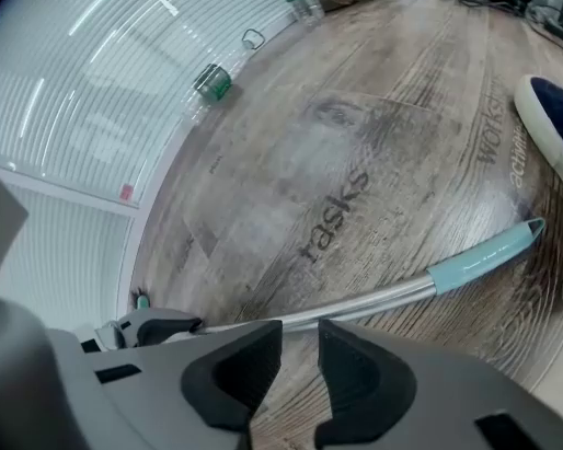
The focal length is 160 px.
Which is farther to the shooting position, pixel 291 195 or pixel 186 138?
pixel 186 138

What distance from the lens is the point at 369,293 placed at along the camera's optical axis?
115 millimetres

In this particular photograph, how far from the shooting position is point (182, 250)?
0.988 feet

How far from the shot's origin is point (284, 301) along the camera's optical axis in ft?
0.52

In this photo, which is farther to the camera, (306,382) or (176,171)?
(176,171)

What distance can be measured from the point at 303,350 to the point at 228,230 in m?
0.18

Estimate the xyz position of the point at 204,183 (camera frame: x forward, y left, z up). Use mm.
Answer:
(307, 148, 80)

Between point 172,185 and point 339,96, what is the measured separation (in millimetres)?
440

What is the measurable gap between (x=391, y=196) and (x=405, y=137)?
67mm

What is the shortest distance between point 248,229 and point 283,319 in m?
0.11

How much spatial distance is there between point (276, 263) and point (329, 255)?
5.8 cm

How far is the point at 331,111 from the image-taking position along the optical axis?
0.602 ft

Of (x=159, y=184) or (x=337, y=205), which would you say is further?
(x=159, y=184)

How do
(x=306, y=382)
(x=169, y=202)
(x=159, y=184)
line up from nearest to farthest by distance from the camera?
(x=306, y=382)
(x=169, y=202)
(x=159, y=184)

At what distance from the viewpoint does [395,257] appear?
0.366ft

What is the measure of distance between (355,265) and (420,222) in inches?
2.55

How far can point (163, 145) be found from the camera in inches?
17.55

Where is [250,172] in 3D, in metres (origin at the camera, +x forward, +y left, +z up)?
(0.234, 0.045, 0.075)

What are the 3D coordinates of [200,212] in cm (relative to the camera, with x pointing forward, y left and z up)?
(28.7, 14.4, 2.3)

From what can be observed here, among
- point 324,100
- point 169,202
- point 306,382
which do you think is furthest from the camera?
point 169,202

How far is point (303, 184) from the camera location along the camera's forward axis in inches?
7.00

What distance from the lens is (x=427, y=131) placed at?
0.378ft

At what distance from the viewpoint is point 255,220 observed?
205mm
